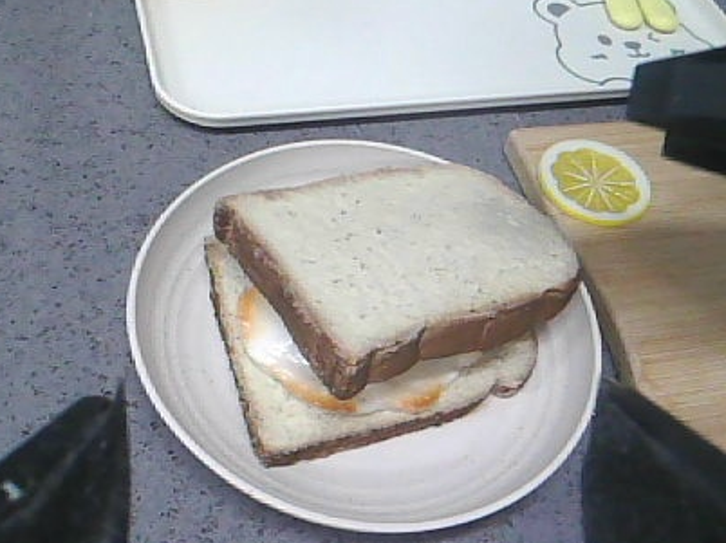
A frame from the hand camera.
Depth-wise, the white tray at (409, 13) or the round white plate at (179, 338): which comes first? the round white plate
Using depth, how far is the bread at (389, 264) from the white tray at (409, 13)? approx. 26.5 cm
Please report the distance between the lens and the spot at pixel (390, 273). approx. 34.7 cm
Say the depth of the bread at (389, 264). approx. 35.1 cm
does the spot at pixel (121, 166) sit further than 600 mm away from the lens no
